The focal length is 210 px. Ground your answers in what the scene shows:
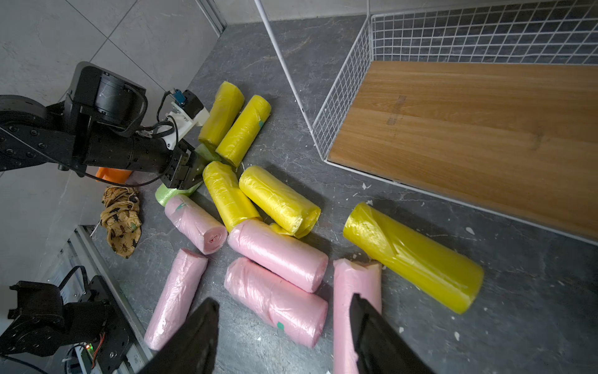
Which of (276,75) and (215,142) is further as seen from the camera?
(276,75)

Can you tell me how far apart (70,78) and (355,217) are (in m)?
0.696

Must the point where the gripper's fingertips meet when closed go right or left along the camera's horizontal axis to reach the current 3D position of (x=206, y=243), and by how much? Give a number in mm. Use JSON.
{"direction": "left", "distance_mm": 131}

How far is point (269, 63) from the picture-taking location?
0.503 metres

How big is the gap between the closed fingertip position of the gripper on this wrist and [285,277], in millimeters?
178

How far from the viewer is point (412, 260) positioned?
8.37 inches

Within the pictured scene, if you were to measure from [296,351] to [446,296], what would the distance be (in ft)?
0.598

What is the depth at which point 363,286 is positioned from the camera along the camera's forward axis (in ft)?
0.742

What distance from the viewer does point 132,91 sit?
242 millimetres

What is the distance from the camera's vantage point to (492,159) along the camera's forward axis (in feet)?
0.804

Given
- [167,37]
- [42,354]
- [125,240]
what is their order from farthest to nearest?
[167,37] > [125,240] > [42,354]

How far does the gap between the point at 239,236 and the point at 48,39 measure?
59.4 centimetres

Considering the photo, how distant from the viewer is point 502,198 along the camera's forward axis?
8.97 inches

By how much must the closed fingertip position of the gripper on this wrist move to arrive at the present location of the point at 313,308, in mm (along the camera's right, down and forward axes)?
(28, 79, 145)

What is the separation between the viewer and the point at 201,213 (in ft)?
1.195

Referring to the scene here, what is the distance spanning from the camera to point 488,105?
10.55 inches

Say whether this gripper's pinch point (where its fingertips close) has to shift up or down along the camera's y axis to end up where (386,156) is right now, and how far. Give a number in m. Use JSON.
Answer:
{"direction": "up", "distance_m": 0.092}

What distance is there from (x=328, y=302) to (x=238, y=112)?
0.396 metres

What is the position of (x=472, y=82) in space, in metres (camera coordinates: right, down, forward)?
(0.253, -0.135, 0.286)

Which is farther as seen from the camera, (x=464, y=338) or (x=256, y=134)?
(x=256, y=134)

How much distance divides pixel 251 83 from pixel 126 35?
14.29 inches

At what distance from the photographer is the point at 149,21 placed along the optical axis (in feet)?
1.879

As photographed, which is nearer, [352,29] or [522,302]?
[522,302]

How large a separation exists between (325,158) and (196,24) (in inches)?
25.50

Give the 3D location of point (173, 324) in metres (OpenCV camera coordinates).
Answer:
(-0.174, 0.194, 0.317)

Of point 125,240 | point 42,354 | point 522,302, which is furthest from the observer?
point 125,240

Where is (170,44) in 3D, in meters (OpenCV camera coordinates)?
(-0.352, -0.400, 0.626)
